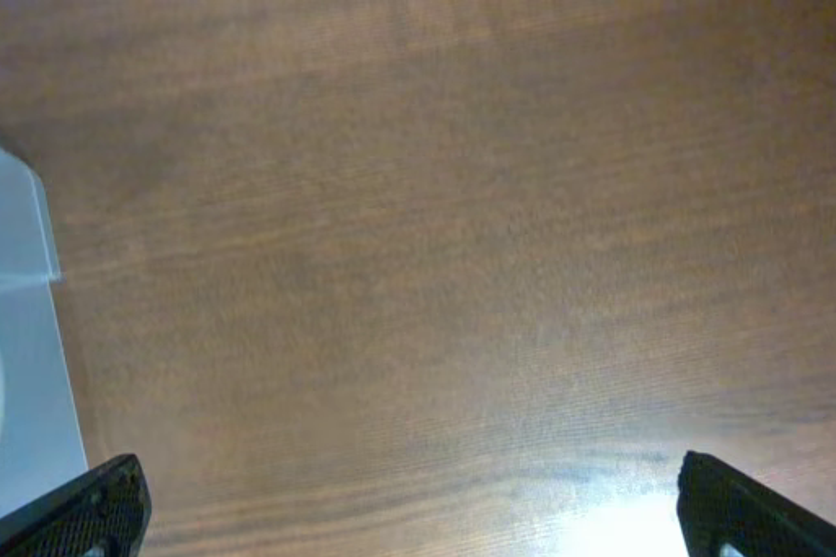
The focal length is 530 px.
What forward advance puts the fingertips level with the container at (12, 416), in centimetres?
Around 16 cm.

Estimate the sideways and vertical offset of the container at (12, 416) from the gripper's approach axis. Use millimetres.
Left: 211 mm, down: 108 mm.

